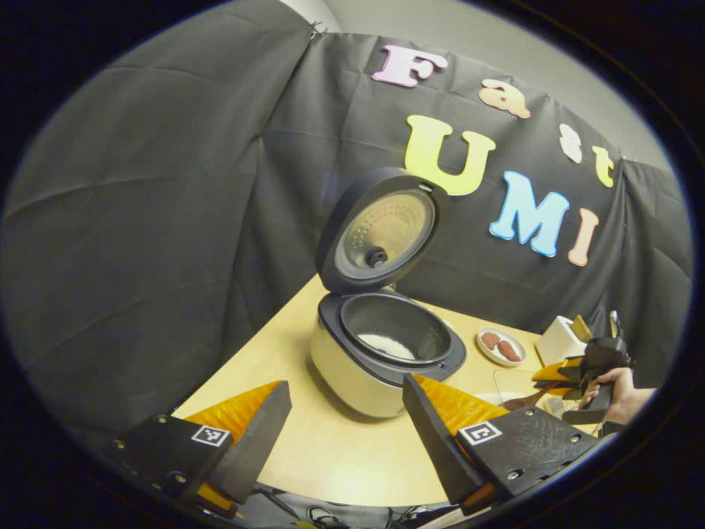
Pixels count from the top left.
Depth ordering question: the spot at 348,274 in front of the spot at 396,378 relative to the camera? No
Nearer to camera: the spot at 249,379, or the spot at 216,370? The spot at 249,379
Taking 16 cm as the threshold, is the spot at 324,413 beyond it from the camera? Yes
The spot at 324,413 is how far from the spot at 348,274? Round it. 30 cm
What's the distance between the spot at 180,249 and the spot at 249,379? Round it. 51 cm
